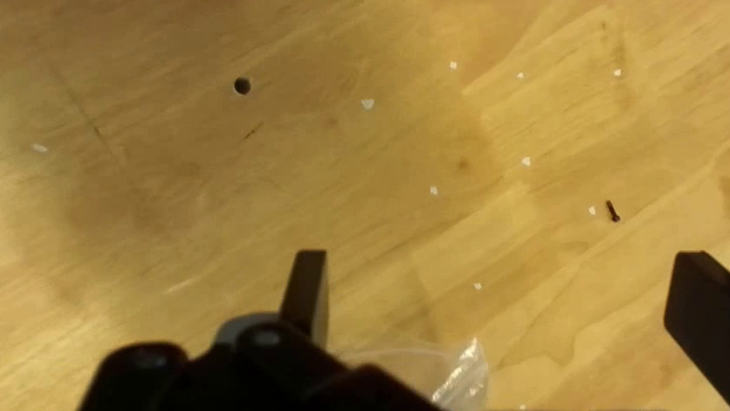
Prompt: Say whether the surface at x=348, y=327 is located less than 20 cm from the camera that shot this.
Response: No.

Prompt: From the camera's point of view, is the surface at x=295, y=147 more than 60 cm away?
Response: No.

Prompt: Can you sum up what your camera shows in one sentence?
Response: My camera shows a wooden surface dotted with small white bits, with dark gripper parts and some clear plastic near the edges.

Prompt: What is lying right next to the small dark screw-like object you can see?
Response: A small white scrap.

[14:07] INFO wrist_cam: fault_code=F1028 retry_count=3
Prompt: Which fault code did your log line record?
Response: The log line recorded fault code F1028.

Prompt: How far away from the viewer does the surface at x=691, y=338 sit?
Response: Maybe 14.6 cm.

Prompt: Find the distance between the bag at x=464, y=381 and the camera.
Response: Estimated at 45.0 cm.

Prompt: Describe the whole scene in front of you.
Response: I'm looking down at a light wooden surface with small white scraps scattered over it, along with a small dark screw-like object and a round dark hole or spot. Dark gripper parts show at the bottom and right edge. Part of a clear, shiny plastic item, which looks like a bag, is visible at the bottom.

